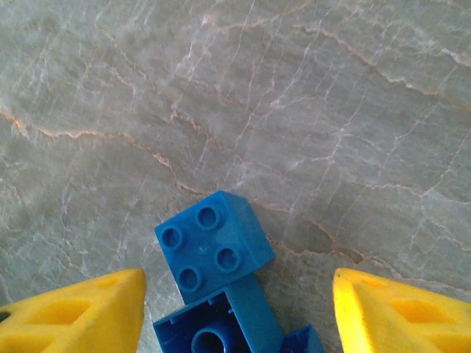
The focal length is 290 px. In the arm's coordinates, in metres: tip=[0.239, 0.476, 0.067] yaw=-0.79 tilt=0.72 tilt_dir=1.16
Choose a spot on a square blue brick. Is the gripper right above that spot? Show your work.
Square blue brick: pixel (213, 243)
Where the gripper would land: (245, 279)
Offset right in the image ≈ -0.011 m
Offset up in the image ≈ 0.013 m
Image right, in the arm's axes = (cos(yaw), sin(yaw)) = (cos(-0.79), sin(-0.79)) = (0.704, -0.710)
Image up, in the arm's axes = (-sin(yaw), cos(yaw)) = (0.710, 0.704)
Move = offset right · image right + offset up · image up = -0.011 · (0.704, -0.710) + 0.013 · (0.710, 0.704) = (0.001, 0.017) m
Target = tip + move = (0.239, 0.476) + (0.001, 0.017) = (0.240, 0.493) m
Length of the move = √(0.001² + 0.017²) = 0.017 m
Lined up (within 0.02 m)? 0.017 < 0.02, so yes
